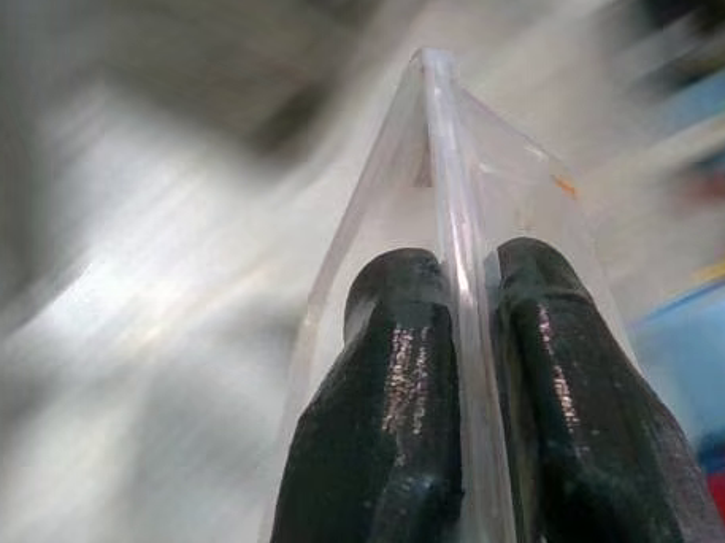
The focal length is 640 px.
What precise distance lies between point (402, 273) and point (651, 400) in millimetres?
33

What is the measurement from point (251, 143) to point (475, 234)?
79.3 centimetres

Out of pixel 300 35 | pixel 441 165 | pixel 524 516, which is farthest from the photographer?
pixel 300 35

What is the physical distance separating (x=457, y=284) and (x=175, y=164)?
780 millimetres

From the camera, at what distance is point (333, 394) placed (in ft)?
0.219

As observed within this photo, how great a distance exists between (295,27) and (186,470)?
613 mm

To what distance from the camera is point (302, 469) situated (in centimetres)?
6.2

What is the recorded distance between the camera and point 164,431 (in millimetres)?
716

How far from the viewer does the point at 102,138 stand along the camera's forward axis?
791 mm

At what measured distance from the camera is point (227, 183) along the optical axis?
2.729 feet

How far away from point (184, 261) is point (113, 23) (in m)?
0.323

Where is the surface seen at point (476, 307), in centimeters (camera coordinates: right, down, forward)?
(1.5, 0.5, 8.4)

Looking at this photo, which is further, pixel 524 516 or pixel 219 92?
pixel 219 92

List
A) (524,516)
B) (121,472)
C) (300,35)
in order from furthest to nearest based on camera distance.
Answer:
(300,35) → (121,472) → (524,516)

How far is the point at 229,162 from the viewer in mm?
838

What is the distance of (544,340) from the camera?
0.069 m

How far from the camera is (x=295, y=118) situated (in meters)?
0.889

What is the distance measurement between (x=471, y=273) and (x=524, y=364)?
0.022 m

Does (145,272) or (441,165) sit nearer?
(441,165)

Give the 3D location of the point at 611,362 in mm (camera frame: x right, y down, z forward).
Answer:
(26, 10, 67)

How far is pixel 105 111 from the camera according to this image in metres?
0.798

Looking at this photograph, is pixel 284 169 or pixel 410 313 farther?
pixel 284 169

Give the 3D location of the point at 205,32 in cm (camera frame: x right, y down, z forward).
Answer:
(-21.2, -32.4, 86.6)
